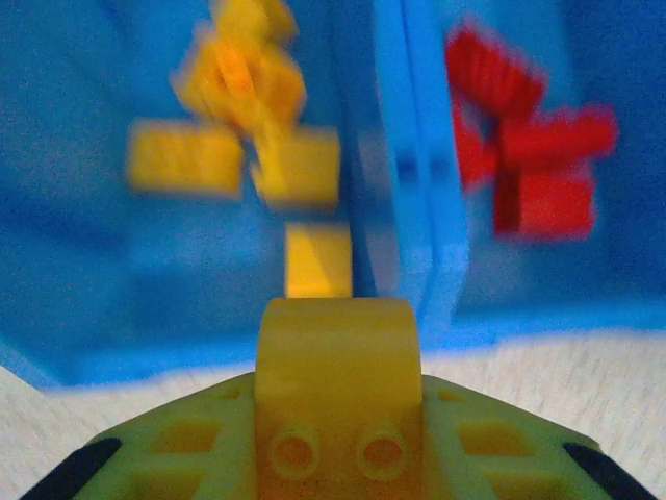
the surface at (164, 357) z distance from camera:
6.5 inches
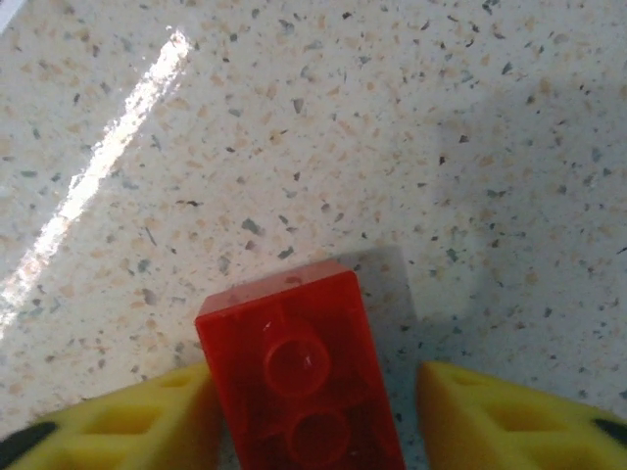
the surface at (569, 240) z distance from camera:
4.3 inches
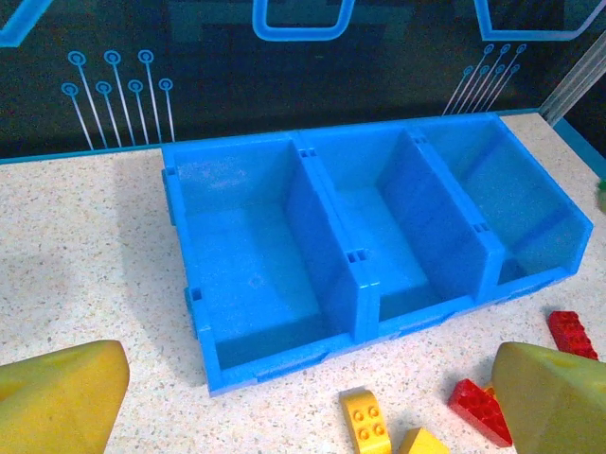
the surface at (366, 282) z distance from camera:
13.0 inches
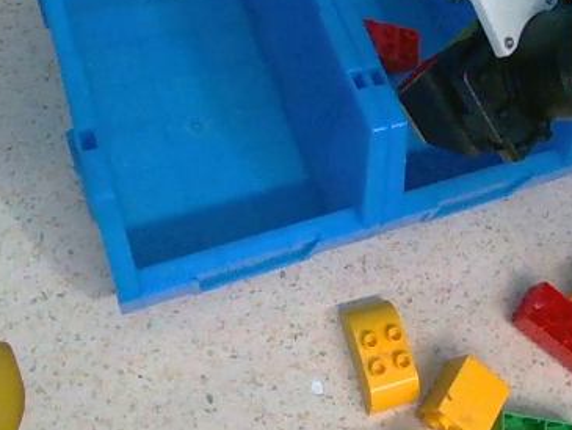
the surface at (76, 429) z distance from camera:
13.7 inches
